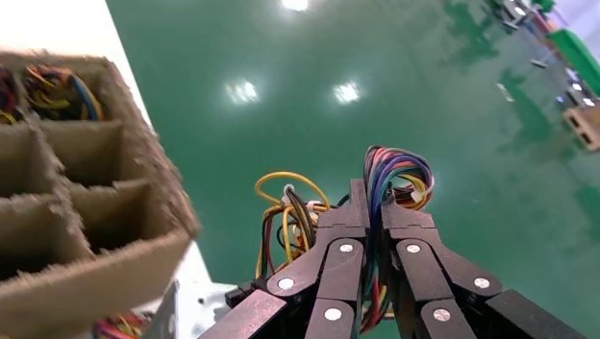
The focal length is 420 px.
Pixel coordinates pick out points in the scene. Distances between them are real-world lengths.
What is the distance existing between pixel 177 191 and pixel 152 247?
0.08 metres

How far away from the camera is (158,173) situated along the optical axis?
0.52m

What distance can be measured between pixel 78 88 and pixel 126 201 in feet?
0.46

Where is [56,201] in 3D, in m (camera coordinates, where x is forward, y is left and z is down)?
(0.453, 0.248, 0.033)

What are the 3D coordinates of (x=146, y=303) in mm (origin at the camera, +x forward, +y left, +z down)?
(531, 188, 167)

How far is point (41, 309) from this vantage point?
0.41 metres

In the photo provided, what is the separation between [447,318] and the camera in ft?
0.28

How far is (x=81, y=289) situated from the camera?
0.42 metres

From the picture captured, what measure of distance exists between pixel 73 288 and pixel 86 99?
0.743ft

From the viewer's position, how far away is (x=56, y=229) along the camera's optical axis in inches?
18.38

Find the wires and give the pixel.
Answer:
(395,173)

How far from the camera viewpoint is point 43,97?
1.657 feet

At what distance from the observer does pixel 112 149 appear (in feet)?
1.79

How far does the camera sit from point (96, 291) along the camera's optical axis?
440mm

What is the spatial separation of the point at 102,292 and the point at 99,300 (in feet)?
0.05
